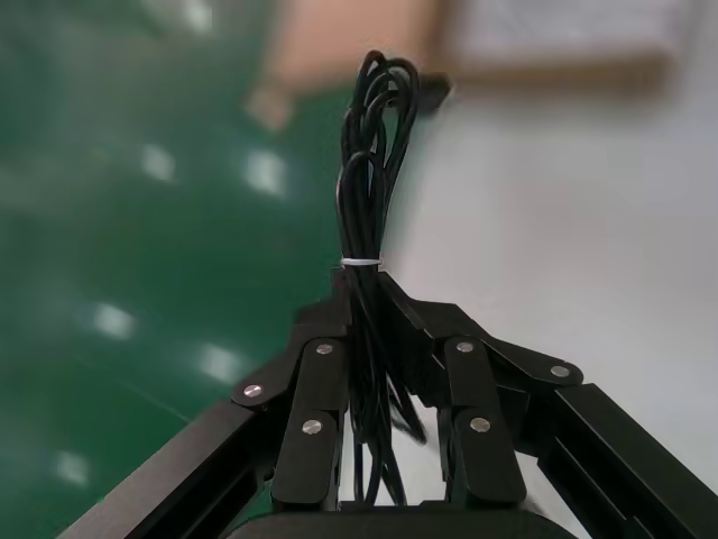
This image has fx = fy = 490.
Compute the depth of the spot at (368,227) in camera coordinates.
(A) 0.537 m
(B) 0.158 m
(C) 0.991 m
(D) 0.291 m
(B) 0.158 m
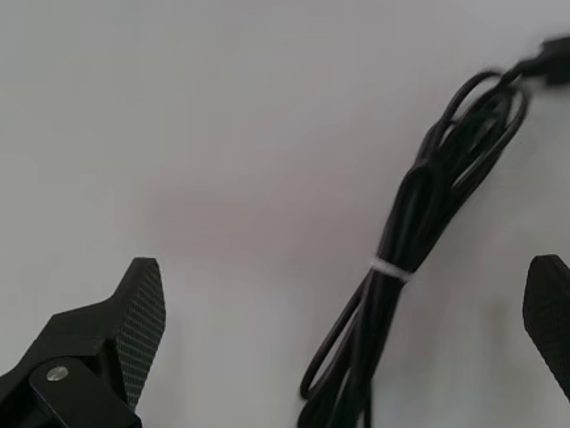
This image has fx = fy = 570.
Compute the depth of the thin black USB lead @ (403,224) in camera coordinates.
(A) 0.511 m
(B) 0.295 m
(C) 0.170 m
(C) 0.170 m
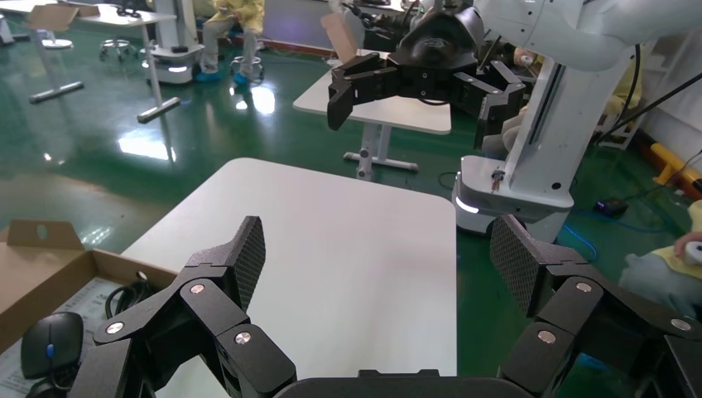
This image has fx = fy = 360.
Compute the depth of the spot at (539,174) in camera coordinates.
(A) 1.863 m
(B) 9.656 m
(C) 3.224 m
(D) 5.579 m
(A) 1.863 m
